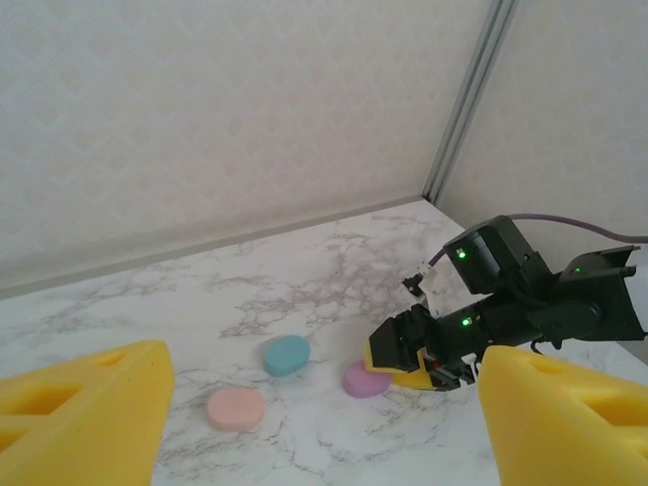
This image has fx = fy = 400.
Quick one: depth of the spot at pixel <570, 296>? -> 32.3 cm
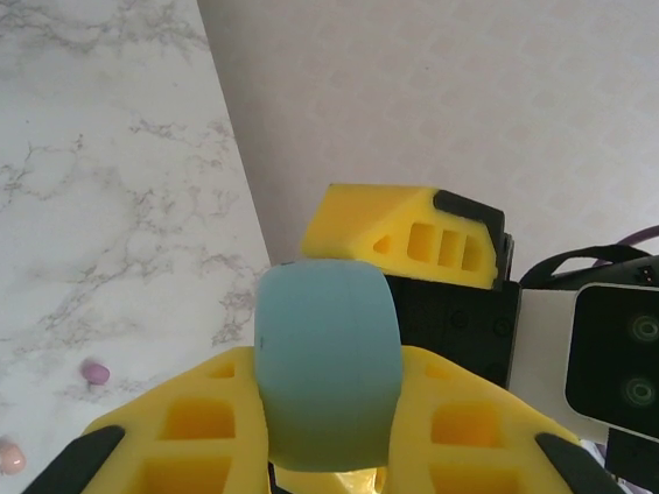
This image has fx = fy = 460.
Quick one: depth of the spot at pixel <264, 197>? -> 74.8 cm
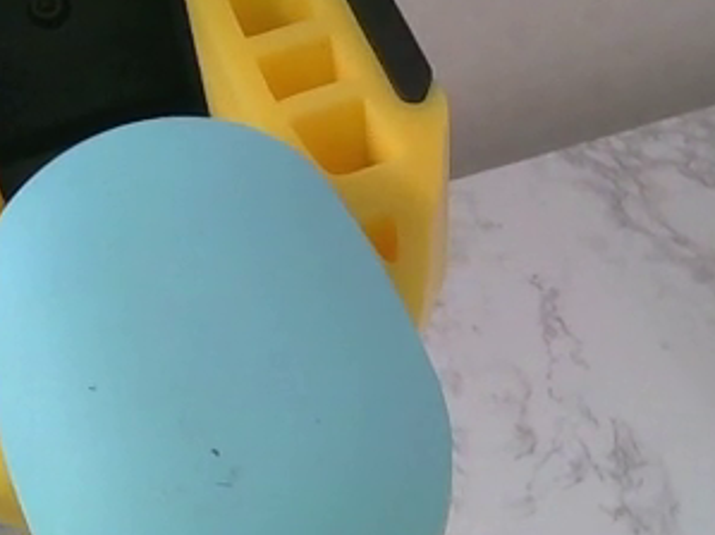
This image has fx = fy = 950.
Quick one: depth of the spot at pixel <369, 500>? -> 8.6 cm
